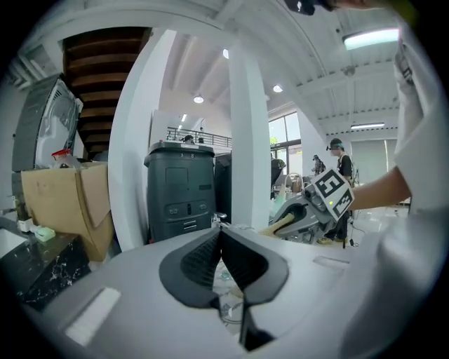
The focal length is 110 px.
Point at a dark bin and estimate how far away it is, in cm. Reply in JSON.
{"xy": [179, 195], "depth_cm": 72.8}
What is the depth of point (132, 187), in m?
0.671
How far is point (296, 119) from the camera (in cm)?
467.8
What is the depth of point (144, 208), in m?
1.040
